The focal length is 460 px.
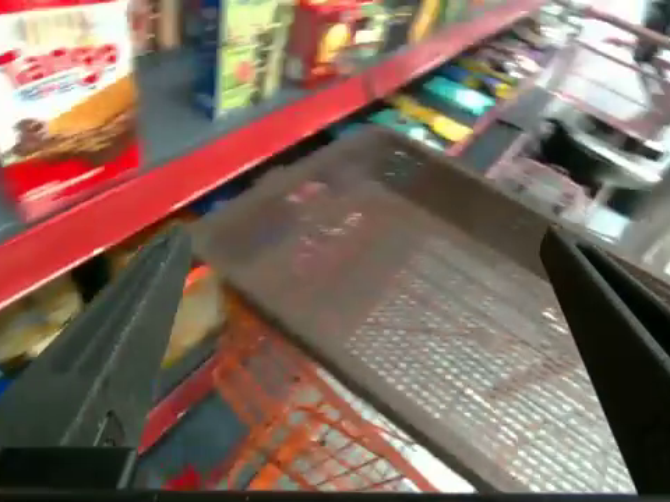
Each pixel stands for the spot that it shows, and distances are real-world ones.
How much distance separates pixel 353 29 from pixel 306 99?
10.2 centimetres

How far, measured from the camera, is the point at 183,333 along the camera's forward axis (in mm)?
698

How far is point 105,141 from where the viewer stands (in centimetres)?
33.3

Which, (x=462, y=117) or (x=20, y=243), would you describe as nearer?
(x=20, y=243)

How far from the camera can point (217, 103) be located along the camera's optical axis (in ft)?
1.43

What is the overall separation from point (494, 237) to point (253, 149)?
340 millimetres

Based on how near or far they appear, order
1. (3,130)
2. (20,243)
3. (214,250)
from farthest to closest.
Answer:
(214,250), (20,243), (3,130)

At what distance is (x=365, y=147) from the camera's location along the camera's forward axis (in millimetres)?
632

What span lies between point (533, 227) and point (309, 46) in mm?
353

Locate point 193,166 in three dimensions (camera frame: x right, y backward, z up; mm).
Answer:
(-130, -414, 77)

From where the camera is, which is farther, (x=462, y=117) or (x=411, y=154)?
(x=462, y=117)

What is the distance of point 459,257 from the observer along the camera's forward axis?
23.26 inches

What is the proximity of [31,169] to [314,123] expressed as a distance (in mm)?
326

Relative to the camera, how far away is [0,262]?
1.013 feet

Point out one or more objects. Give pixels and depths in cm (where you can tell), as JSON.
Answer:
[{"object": "shelf", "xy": [101, 237], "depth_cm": 36.0}, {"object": "orange cart", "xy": [298, 432]}]

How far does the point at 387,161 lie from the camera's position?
2.103 feet

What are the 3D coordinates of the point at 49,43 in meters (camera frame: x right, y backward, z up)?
(-0.167, -0.261, 0.121)

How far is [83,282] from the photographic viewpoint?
667 millimetres
